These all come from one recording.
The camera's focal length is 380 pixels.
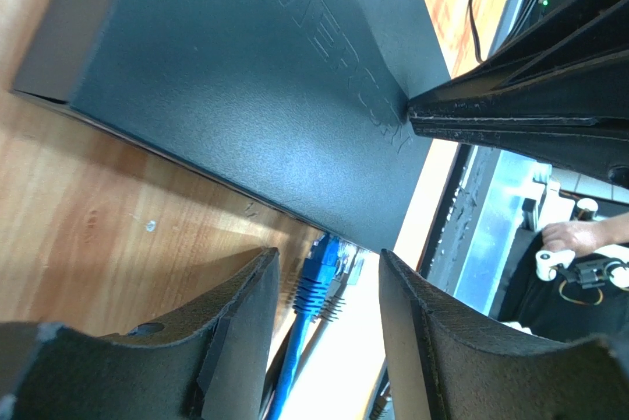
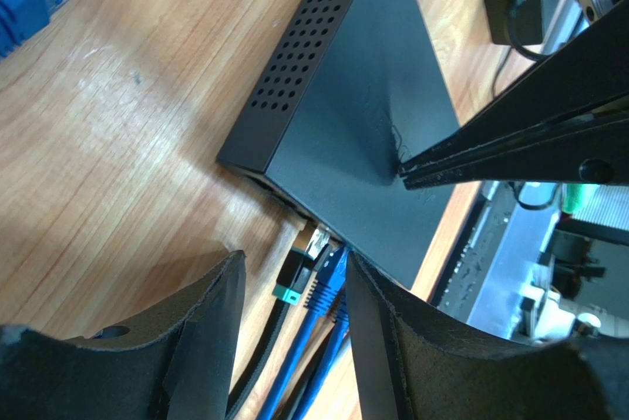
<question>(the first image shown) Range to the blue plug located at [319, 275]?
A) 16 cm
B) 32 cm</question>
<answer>A</answer>
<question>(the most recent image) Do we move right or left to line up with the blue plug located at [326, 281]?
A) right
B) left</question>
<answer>A</answer>
